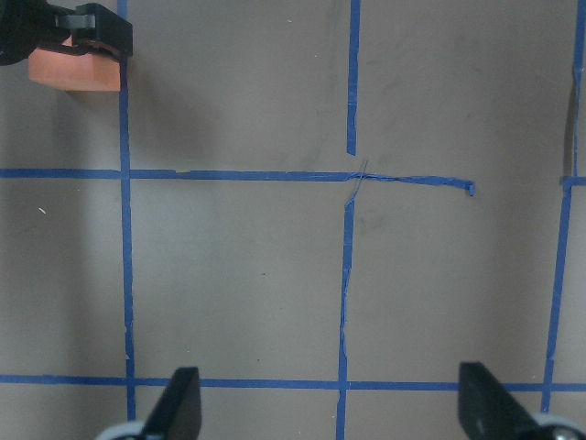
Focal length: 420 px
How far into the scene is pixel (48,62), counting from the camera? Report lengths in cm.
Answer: 39.0 centimeters
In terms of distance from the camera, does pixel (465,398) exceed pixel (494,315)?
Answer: No
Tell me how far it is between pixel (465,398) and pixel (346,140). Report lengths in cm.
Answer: 35.0 centimeters
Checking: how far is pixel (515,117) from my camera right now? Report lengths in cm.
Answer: 45.6 centimeters
